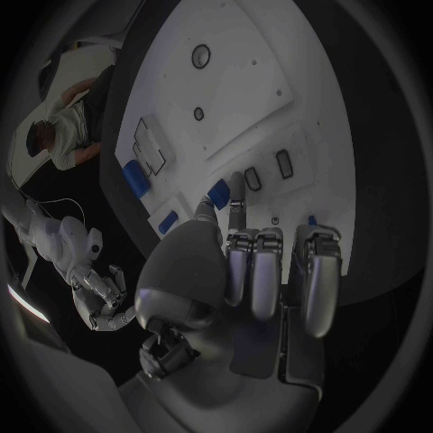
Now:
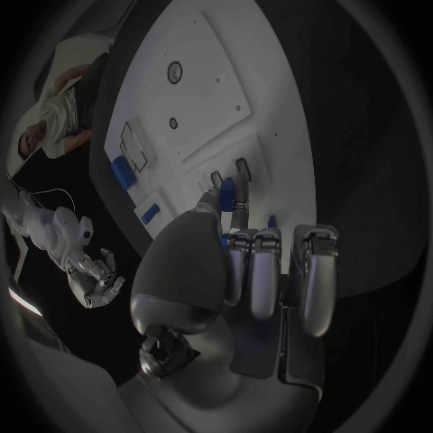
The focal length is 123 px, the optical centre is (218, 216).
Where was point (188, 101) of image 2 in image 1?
[218, 86]
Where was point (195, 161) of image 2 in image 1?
[224, 157]
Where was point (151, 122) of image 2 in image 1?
[169, 116]
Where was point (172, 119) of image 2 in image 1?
[198, 109]
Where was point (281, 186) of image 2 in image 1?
[323, 182]
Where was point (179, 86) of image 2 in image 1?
[206, 70]
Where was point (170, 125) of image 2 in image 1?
[195, 116]
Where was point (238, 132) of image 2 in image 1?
[277, 121]
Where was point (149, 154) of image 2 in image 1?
[167, 153]
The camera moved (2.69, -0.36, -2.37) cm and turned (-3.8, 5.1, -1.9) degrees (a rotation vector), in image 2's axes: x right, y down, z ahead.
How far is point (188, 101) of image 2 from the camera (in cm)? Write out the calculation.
Same point in image 1: (218, 86)
Lens distortion: too large to triangulate
Depth by eye ≈ 10.6 cm
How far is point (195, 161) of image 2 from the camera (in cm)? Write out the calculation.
Same point in image 1: (224, 157)
Lens distortion: too large to triangulate
Depth by eye ≈ 15.0 cm
